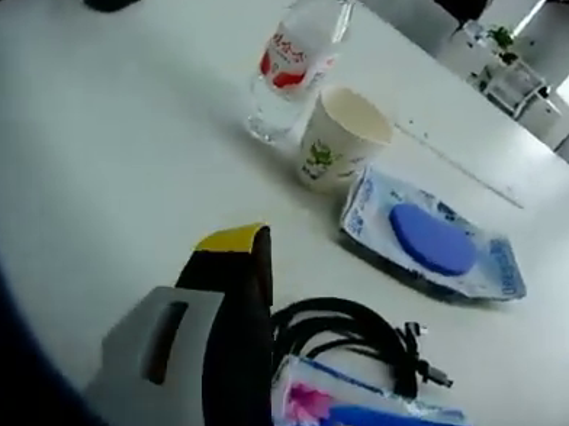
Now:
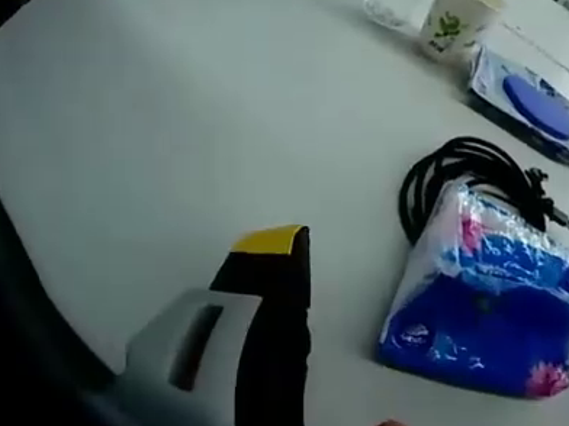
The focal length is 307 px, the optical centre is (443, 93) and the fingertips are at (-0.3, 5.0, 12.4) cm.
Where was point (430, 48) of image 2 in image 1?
[303, 174]
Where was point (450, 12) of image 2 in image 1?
[322, 140]
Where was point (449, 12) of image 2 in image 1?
[320, 140]
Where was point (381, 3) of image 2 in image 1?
[256, 113]
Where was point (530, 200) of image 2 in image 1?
[399, 361]
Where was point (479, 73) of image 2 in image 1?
[357, 206]
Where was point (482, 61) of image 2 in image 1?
[363, 190]
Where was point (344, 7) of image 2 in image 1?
[222, 111]
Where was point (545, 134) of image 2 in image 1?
[432, 274]
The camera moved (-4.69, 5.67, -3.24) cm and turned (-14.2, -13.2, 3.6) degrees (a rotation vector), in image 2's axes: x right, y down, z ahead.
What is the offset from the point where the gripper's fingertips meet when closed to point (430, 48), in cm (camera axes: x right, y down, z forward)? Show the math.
In image 1: (303, 174)
Lens distortion: too large to triangulate
Depth ≈ 30.4 cm
Right of the camera = (x - centre x) × depth / focal length = (430 - 443) × 30.4 / 307 = -1.3 cm
Down from the camera = (y - centre y) × depth / focal length = (48 - 93) × 30.4 / 307 = -4.5 cm
From the fingertips = (right, down, depth) - fingertips = (-1.3, -4.5, 30.4) - (-0.3, 5.0, 12.4) = (-1.0, -9.5, 18.0) cm
Is that point where the fingertips would close? no
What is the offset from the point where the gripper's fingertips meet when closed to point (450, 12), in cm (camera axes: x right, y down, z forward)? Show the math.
In image 1: (322, 140)
Lens distortion: too large to triangulate
Depth ≈ 27.6 cm
Right of the camera ≈ 0.7 cm
Down from the camera ≈ -7.5 cm
From the fingertips = (right, down, depth) - fingertips = (0.7, -7.5, 27.6) - (-0.3, 5.0, 12.4) = (1.0, -12.5, 15.2) cm
Is that point where the fingertips would close? no
